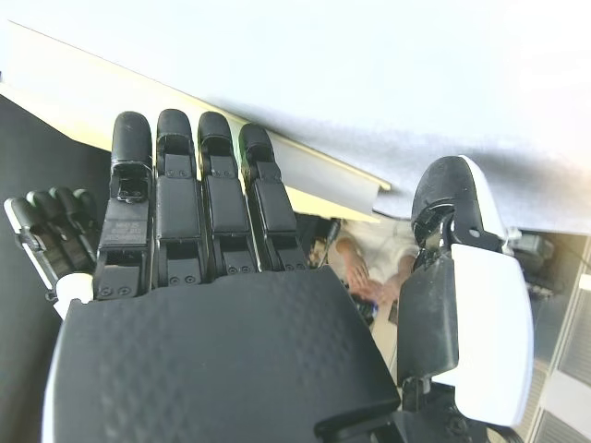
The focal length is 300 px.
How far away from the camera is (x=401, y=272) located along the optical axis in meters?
1.216

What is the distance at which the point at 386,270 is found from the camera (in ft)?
4.134
